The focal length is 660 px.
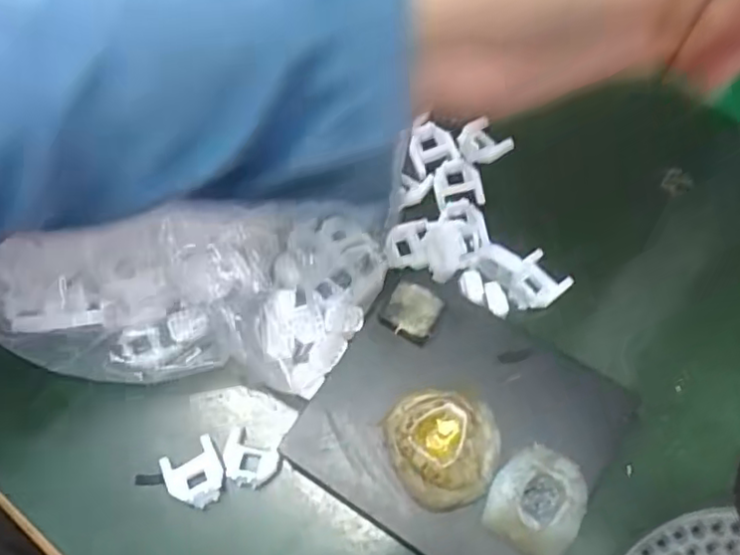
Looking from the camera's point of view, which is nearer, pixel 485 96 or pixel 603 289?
pixel 485 96

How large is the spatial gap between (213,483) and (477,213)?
161 mm

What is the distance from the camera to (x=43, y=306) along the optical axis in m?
0.278

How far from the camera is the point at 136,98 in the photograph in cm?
18.9

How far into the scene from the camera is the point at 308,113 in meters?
0.188

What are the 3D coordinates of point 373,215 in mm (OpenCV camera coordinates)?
(2, -28, 294)

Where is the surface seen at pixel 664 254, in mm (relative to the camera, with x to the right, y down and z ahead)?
(132, -10, 295)

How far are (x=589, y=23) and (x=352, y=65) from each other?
0.226 ft

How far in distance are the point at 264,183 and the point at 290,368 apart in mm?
87

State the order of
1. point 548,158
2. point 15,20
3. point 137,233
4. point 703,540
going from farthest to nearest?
point 548,158
point 137,233
point 703,540
point 15,20

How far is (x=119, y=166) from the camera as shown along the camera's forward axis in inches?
7.93

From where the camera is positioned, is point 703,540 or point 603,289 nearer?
point 703,540

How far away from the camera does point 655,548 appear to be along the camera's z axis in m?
0.233

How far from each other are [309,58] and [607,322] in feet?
0.590

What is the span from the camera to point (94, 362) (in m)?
0.272

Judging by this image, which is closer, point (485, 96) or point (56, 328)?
point (485, 96)

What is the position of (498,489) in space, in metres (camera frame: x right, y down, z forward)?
(0.045, 0.075, 0.231)

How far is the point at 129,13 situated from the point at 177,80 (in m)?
0.021

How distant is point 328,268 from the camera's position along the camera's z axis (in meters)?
0.294

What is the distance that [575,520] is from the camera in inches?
8.87

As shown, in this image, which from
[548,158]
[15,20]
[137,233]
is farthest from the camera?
[548,158]

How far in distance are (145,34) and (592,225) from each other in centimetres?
21.4

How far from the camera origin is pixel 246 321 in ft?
0.877
